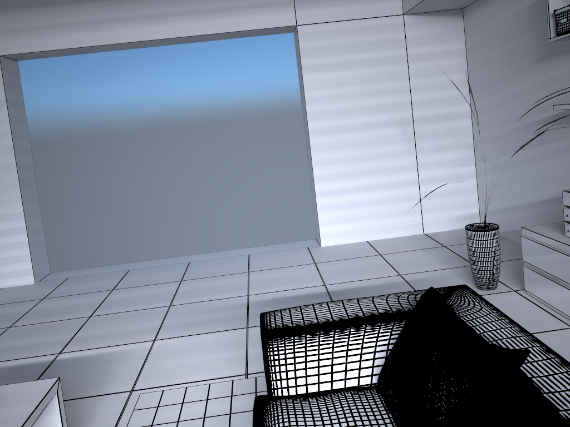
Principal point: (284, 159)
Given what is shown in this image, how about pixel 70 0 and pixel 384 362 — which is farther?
pixel 70 0

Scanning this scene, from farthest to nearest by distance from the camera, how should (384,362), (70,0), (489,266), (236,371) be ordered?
(70,0) → (489,266) → (236,371) → (384,362)

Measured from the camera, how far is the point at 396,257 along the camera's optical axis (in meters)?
4.34

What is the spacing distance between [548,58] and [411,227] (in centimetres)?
212

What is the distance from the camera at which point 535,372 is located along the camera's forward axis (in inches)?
53.6

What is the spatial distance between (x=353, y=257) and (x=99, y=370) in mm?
2397

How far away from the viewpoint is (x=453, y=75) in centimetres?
494

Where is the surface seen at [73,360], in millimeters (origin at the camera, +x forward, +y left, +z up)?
(3011, 1300, -1239)

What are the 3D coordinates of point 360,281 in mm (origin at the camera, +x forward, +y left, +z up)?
(3842, -595, -957)

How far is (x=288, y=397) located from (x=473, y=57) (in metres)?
3.97

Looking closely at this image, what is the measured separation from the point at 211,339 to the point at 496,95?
322 cm

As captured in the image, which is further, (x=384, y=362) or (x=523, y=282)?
(x=523, y=282)

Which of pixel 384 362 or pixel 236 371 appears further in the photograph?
pixel 236 371

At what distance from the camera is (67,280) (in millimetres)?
4801

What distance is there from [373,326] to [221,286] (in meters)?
2.47

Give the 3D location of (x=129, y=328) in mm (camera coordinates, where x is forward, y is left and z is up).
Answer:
(3410, 1081, -1182)

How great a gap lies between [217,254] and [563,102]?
3.47m

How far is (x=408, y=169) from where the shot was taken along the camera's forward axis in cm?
497

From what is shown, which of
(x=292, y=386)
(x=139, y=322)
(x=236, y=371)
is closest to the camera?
(x=292, y=386)

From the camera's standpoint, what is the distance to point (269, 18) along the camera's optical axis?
4.77 m

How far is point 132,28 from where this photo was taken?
4.69 metres

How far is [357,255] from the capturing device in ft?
14.9

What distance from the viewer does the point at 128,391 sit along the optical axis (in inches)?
101
